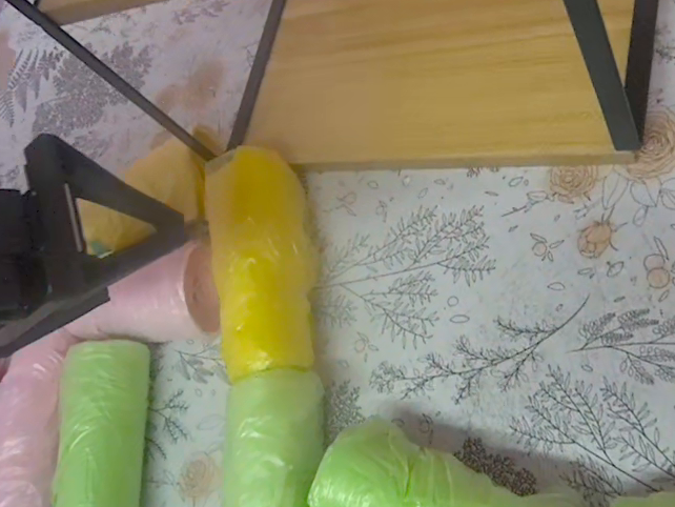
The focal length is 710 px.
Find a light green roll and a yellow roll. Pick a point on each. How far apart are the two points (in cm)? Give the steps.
Light green roll: pixel (104, 385), depth ≈ 45.1 cm
Yellow roll: pixel (266, 254), depth ≈ 41.7 cm
Difference across the image ≈ 13.4 cm
Depth difference = 45.1 - 41.7 = 3.4 cm
Distance = √(difference across the image² + depth difference²) = √(13.4² + 3.4²) = 13.8 cm
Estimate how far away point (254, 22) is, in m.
0.584
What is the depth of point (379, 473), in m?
0.332
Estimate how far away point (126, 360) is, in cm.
46.2
